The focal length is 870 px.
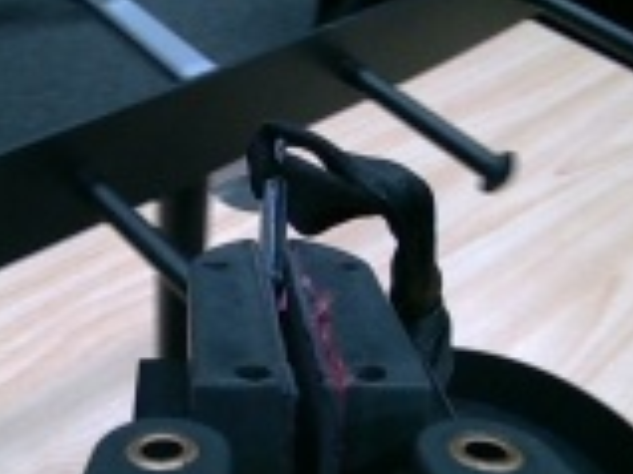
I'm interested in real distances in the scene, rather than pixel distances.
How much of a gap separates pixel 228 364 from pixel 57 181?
6.9 cm

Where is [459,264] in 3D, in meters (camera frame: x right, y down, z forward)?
(0.064, 0.013, 0.413)

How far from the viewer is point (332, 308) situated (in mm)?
96

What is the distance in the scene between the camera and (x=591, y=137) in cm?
49.9

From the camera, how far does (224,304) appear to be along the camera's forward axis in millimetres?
95

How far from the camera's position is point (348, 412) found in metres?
0.081

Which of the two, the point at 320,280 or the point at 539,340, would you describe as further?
the point at 539,340

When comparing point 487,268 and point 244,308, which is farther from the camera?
point 487,268

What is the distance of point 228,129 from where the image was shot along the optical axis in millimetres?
165

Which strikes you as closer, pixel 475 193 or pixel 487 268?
pixel 487 268

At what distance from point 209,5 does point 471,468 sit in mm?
1886

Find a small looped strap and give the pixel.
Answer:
[356, 197]

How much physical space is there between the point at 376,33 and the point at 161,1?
176.9 cm

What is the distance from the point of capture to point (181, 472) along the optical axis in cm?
6.7

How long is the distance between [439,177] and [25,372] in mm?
232

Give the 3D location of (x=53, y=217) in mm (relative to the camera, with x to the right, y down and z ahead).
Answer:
(-45, -3, 143)

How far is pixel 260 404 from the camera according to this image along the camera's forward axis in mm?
80

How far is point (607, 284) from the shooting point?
41.4 centimetres
